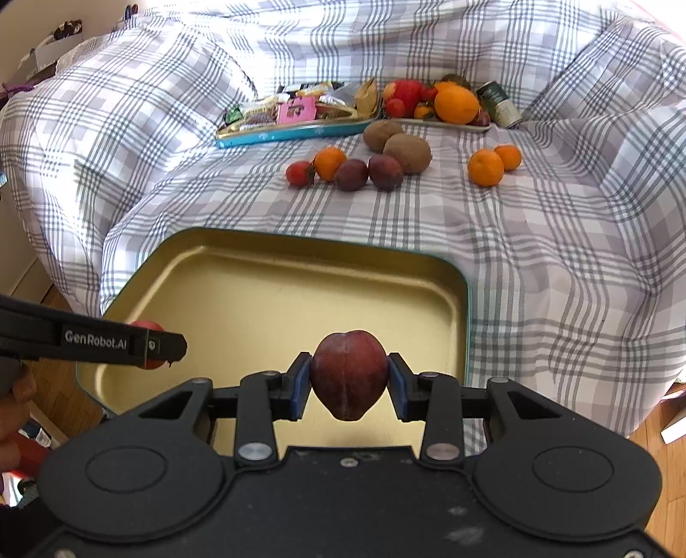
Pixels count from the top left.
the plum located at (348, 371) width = 3.4 centimetres
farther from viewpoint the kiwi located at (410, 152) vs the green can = the green can
